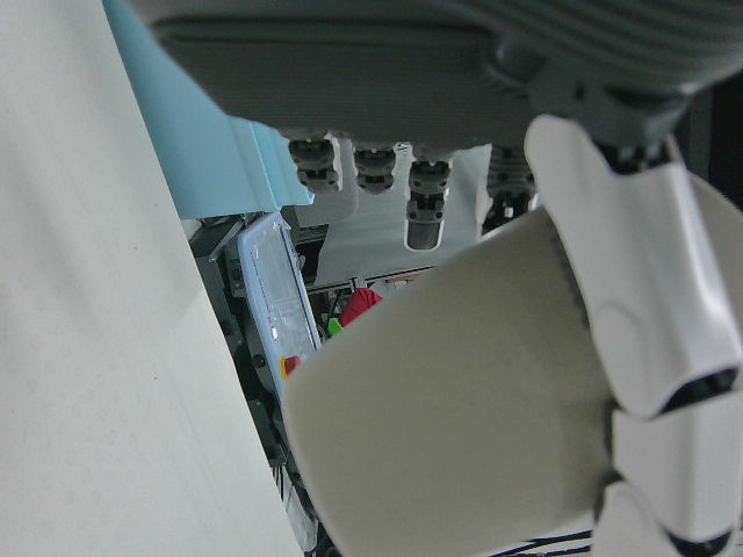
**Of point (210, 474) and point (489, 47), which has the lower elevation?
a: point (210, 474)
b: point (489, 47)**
a

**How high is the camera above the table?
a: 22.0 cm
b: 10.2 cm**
a

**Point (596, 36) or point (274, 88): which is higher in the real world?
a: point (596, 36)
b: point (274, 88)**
a

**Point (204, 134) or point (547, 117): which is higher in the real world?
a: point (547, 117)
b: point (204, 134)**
a

